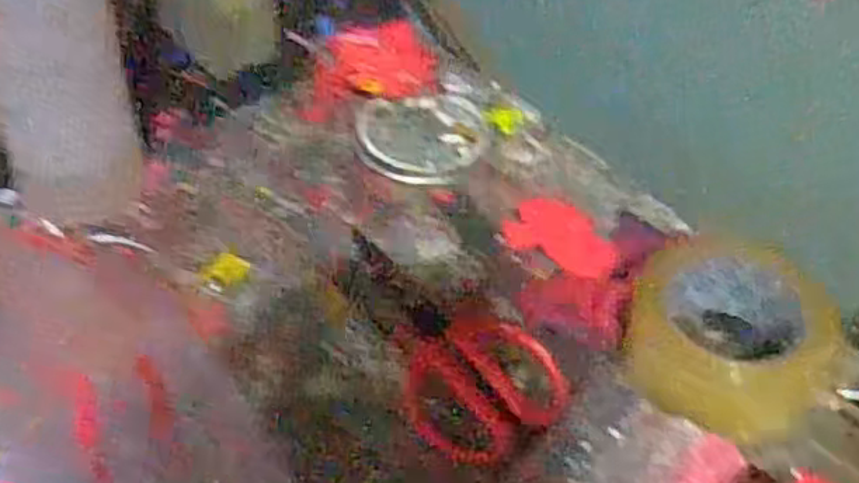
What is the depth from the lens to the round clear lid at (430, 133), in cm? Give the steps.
Opposite edges: (355, 139), (490, 139)
True size across the line of sight ≈ 9.9 cm
Size in pixels = 490 - 355 = 135 px
Focal length ≈ 890 px
Distance = focal length · true size / size in pixels = 890 · 9.9 / 135 = 65.3 cm
